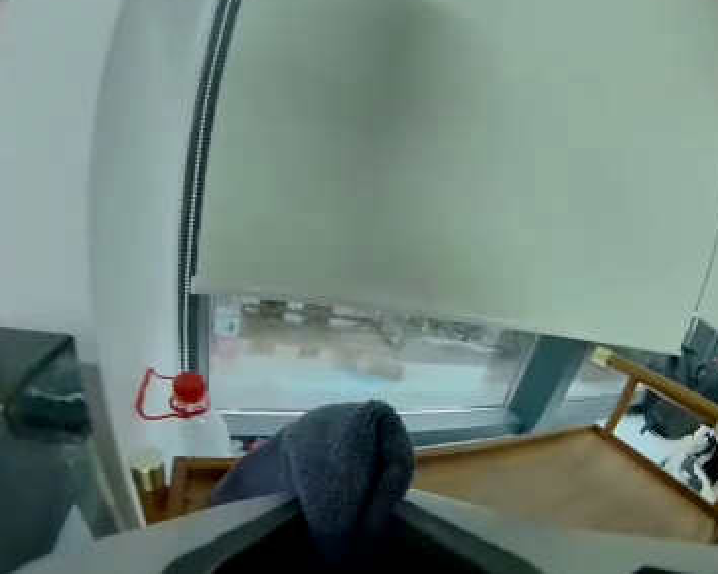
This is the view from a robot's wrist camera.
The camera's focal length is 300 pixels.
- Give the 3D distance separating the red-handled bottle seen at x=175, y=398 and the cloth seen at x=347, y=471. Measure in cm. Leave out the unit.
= 25.5
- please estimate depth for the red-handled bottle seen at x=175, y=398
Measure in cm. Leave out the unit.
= 25.1
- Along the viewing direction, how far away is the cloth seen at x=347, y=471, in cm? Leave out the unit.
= 7.3
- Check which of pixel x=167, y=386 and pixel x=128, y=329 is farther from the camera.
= pixel x=167, y=386
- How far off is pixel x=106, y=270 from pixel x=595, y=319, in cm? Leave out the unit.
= 88.4
